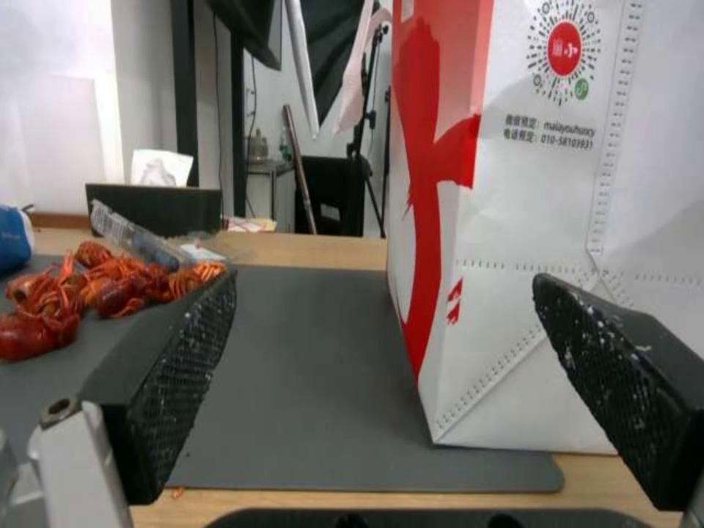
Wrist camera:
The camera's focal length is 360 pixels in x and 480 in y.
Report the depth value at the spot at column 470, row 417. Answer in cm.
I'd estimate 22.5 centimetres.
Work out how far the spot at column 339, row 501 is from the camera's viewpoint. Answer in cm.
I'd say 19.9 centimetres.
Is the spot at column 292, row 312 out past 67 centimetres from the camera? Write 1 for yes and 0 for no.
0
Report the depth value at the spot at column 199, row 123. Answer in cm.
It's about 103.0 centimetres away.
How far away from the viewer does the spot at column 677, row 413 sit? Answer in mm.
68 millimetres from the camera.
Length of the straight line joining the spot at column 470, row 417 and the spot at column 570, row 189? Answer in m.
The distance is about 0.119 metres.
